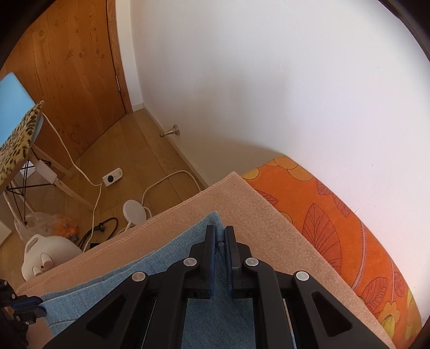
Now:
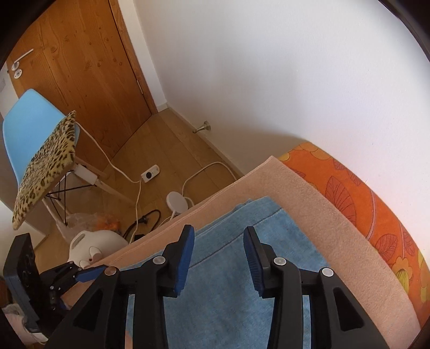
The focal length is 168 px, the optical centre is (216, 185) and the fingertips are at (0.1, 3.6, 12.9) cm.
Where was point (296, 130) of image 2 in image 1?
[276, 144]
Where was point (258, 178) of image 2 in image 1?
[210, 201]
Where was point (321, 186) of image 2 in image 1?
[297, 218]
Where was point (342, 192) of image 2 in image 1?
[326, 226]
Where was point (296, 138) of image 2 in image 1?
[273, 152]
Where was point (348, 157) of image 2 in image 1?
[337, 181]
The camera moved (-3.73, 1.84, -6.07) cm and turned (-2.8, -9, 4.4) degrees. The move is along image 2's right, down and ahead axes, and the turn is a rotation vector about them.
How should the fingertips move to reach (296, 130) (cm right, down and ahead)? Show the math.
In image 1: (276, 144)
Lens distortion: too large to triangulate
Depth ≈ 28.0 cm
Right of the camera ≈ 15.2 cm
Down from the camera ≈ -10.6 cm
Offset = (right, down, depth) - fingertips = (15.2, -10.6, 28.0) - (0.1, 3.6, 12.9) = (15.1, -14.2, 15.1) cm
Would the fingertips close on that exact spot? no
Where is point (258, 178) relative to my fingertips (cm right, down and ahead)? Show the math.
In image 1: (210, 201)
Lens distortion: small
With the camera's turn undone = (210, 201) rotated by (2.8, 9, -4.4) degrees = (237, 192)
Shift in x = 237 - 258 = -21 px
Pixels from centre = 237 - 216 = 21 px
Depth = (focal length × move right - pixels from centre × move ahead) / shift = (168 × (-3.73) - 21 × (-6.07)) / (-21) = (-626.64 - (-127.47)) / (-21) = -499.17 / (-21) = 23.8 cm
Right of the camera = (x - centre x) × depth / focal length = (258 - 216) × 23.8 / 168 = 6.0 cm
Down from the camera = (y - centre y) × depth / focal length = (178 - 185) × 23.8 / 168 = -1.0 cm
Offset = (right, down, depth) - fingertips = (6.0, -1.0, 23.8) - (0.1, 3.6, 12.9) = (5.9, -4.6, 10.9) cm
Would the fingertips close on that exact spot? no
